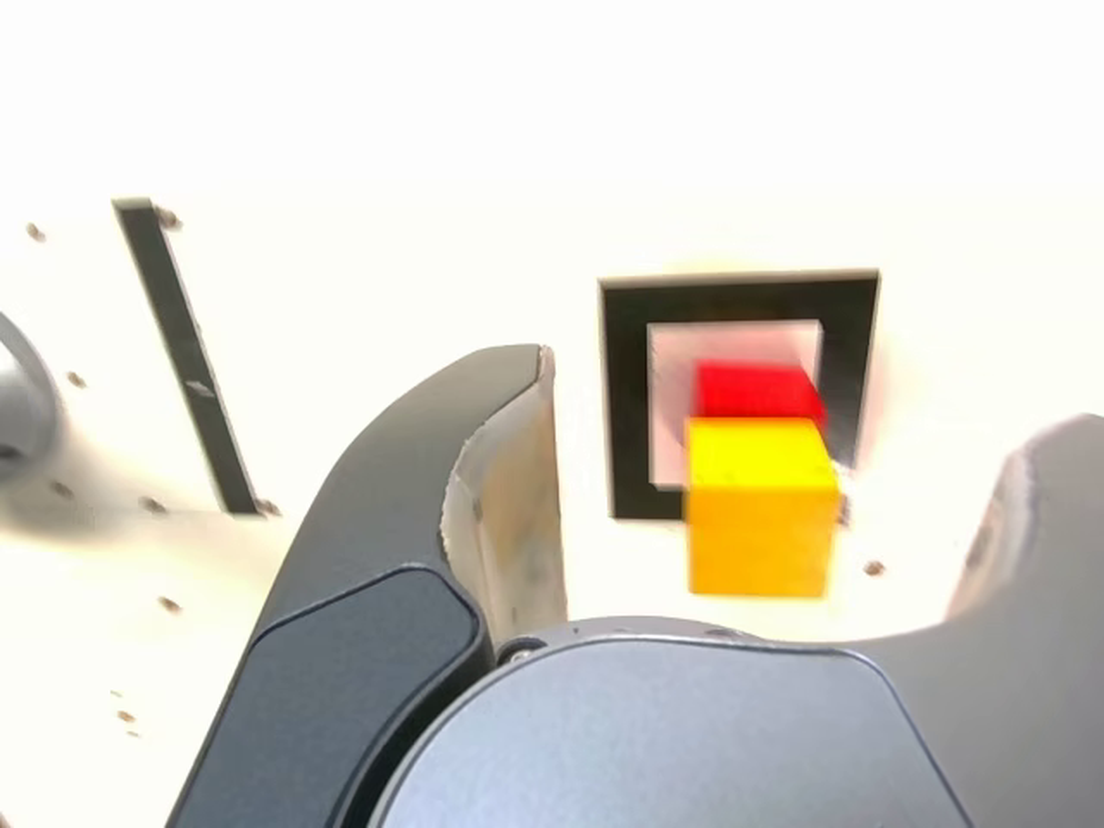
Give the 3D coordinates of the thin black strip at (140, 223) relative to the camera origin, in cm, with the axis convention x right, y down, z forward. [-16.3, -7.7, 26.7]
